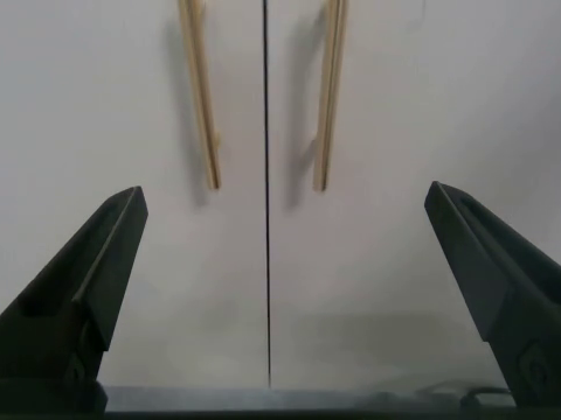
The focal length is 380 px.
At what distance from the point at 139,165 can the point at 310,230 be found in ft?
0.514

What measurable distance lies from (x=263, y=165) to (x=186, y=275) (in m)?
0.161

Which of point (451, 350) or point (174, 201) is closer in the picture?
point (174, 201)

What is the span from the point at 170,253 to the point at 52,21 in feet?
0.697

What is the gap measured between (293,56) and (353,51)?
36 mm

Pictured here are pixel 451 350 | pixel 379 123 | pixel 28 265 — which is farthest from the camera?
pixel 451 350

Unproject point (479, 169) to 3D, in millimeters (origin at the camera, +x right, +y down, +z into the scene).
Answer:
(155, -32, 306)

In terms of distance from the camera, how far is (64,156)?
0.911 ft

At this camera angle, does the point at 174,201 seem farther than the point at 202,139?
Yes

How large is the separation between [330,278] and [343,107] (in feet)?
0.643

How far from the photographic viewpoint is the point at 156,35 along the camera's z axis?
22.3 cm

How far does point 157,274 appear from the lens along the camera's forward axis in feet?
1.254

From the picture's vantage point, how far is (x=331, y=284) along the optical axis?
40.6cm

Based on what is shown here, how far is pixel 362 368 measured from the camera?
0.555 m

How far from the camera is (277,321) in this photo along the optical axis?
1.497 ft

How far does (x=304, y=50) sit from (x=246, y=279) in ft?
0.779

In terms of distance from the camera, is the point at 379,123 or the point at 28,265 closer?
the point at 379,123

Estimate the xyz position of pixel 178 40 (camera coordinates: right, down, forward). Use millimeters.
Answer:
(-62, -102, 225)

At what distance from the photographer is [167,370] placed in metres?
0.536

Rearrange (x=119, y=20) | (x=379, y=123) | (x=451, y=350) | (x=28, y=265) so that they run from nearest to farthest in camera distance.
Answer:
(x=119, y=20)
(x=379, y=123)
(x=28, y=265)
(x=451, y=350)

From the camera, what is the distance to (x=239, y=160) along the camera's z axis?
0.950ft

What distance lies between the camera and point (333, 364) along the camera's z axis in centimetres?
54.4

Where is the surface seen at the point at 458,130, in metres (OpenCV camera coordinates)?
(0.127, -0.057, 0.280)
